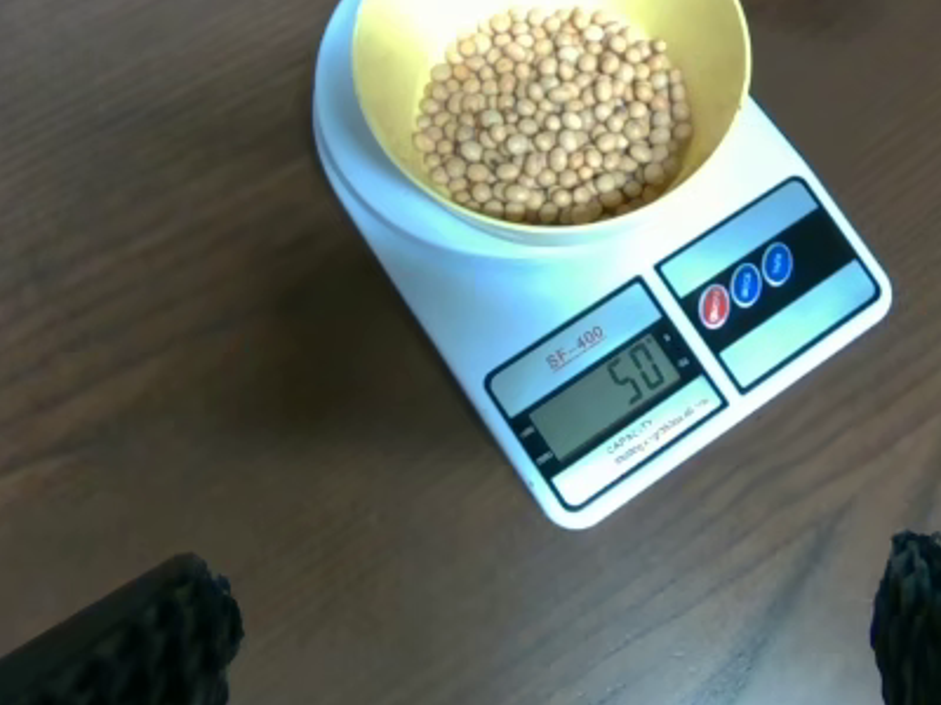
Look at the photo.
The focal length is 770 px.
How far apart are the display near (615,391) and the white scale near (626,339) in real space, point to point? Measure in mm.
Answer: about 19 mm
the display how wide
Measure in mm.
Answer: about 20 mm
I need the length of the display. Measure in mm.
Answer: about 52 mm
